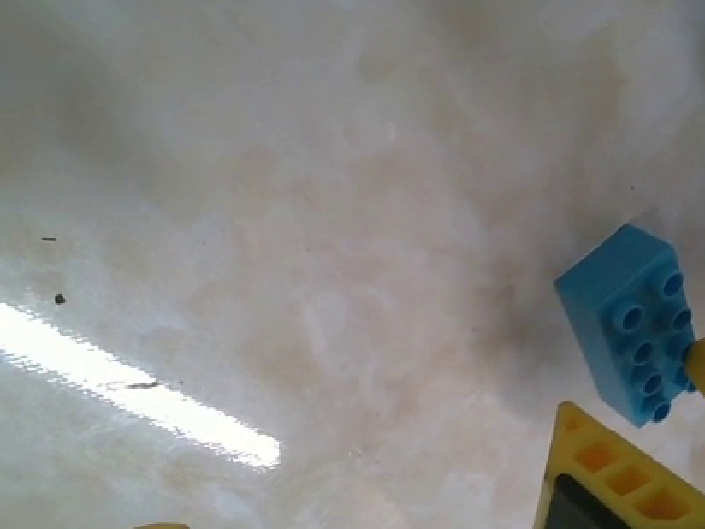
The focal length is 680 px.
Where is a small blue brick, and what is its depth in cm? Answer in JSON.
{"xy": [625, 300], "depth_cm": 19.6}
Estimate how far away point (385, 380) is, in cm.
19.2
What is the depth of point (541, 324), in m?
0.213
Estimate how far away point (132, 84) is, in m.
0.127
